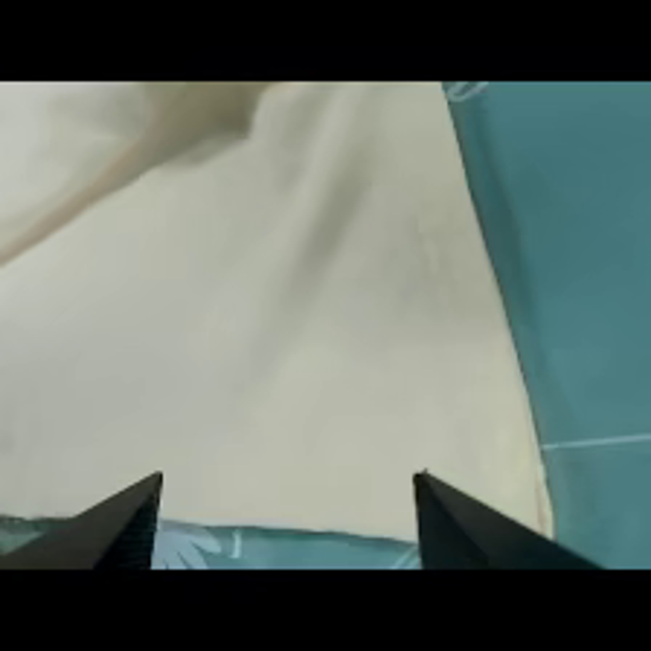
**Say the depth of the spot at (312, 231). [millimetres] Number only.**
252

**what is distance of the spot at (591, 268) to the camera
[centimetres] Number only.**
19.9

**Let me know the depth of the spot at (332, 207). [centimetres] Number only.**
24.4

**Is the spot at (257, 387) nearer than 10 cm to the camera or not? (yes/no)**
No.

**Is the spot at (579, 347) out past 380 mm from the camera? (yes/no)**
No.

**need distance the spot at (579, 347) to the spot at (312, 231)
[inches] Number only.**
4.1

